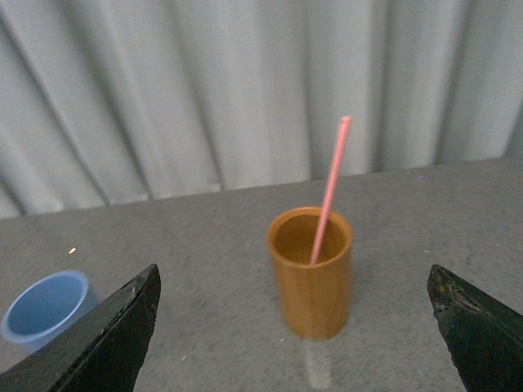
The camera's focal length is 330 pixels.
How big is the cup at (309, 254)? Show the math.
Real size ~ 14.6 cm
Opposite edges: (309, 207), (309, 339)
Size in the image = 339 - 207 = 132 px
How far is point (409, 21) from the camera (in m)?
0.48
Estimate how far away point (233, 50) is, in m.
0.47
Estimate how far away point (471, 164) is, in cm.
56.9
